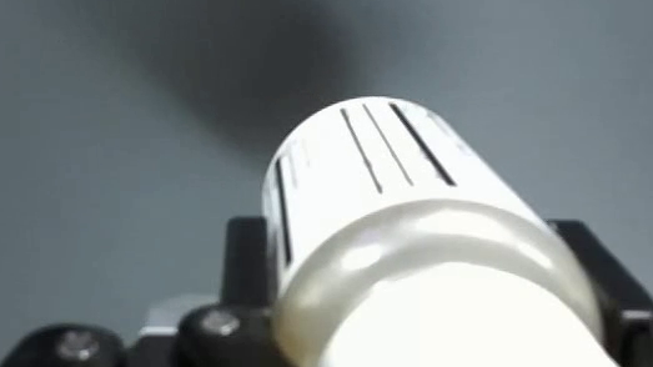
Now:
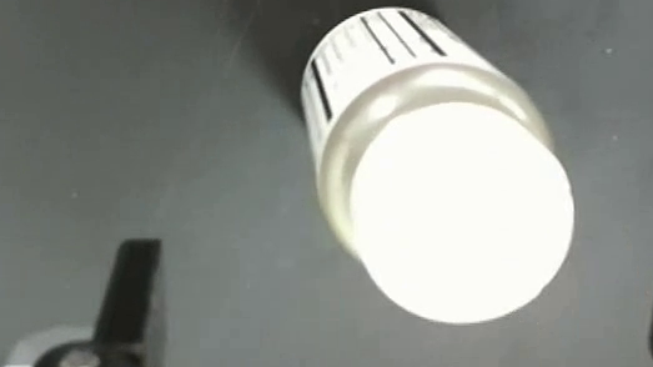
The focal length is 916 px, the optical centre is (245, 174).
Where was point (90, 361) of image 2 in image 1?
on the gripper
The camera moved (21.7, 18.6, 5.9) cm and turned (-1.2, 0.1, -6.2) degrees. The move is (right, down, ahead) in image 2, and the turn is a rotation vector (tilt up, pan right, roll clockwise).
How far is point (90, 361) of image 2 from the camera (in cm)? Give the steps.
In image 1: it moves with the camera, so can't triangulate
Estimated depth: about 11.4 cm
